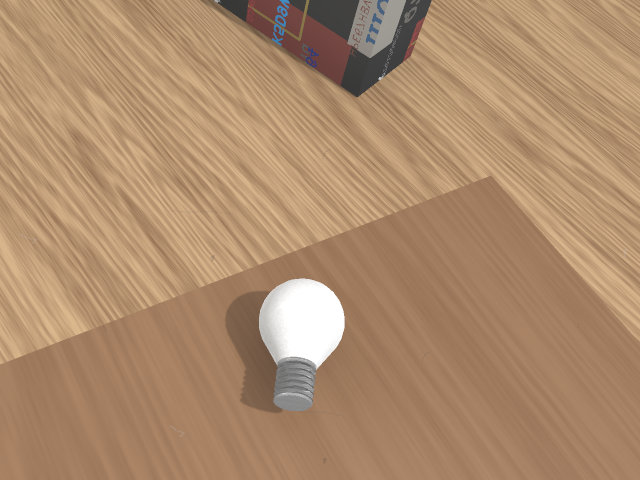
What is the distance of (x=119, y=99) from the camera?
32.0 centimetres

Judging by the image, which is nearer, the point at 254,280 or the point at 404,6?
the point at 254,280

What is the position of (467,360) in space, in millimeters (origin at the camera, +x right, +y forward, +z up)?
(59, 272, -48)

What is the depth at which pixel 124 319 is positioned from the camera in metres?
0.252

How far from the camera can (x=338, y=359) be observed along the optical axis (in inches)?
10.26

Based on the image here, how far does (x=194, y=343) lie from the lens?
25.2cm

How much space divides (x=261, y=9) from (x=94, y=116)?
110 millimetres

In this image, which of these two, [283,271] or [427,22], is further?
[427,22]

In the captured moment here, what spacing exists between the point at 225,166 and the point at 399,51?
0.123 meters

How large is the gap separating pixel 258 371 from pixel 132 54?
0.182 meters

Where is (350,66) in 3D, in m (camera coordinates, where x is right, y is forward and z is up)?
(0.016, 0.345, 0.088)

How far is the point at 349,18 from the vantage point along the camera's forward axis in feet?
1.075

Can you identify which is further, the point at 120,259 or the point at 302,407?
the point at 120,259

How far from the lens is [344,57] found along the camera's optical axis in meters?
0.344

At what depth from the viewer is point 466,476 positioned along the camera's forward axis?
0.797 feet

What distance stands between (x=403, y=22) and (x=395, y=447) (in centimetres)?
20.9

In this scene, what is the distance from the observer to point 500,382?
26.9 centimetres
